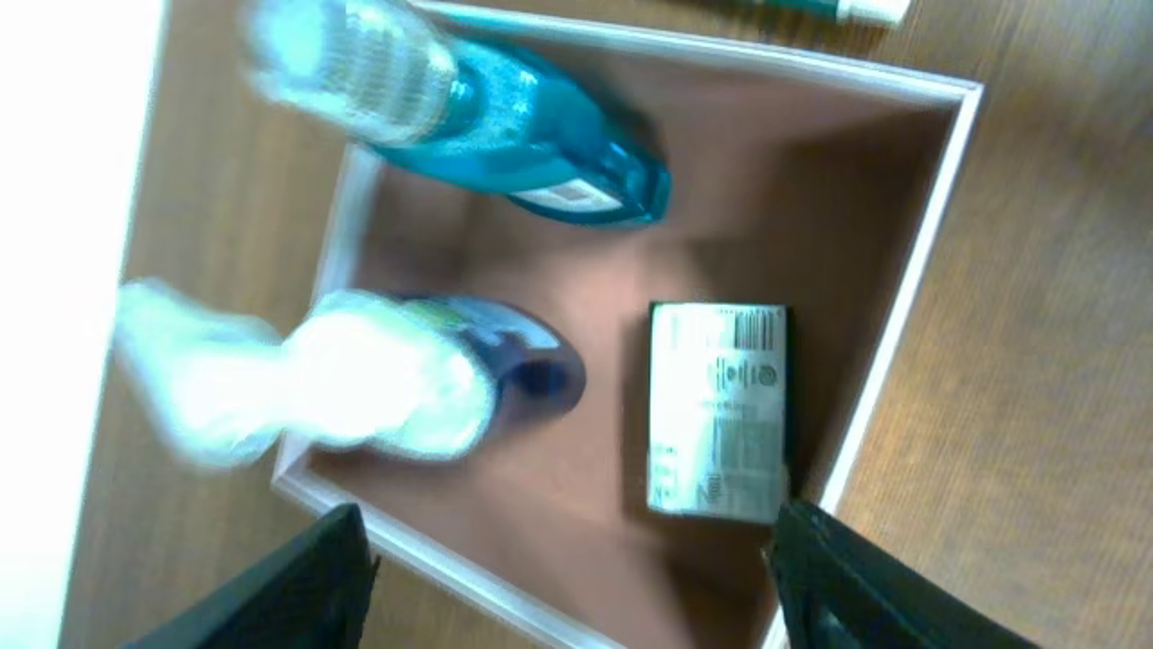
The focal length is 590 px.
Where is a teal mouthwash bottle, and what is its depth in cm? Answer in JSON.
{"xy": [523, 134], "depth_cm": 15.0}
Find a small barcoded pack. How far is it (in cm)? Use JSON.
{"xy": [716, 413], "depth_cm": 23.7}
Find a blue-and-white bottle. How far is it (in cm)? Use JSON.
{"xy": [415, 368], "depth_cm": 18.8}
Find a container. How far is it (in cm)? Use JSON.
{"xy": [901, 287], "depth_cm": 15.5}
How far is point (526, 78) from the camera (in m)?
0.145
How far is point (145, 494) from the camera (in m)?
0.417
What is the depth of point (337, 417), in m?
0.178
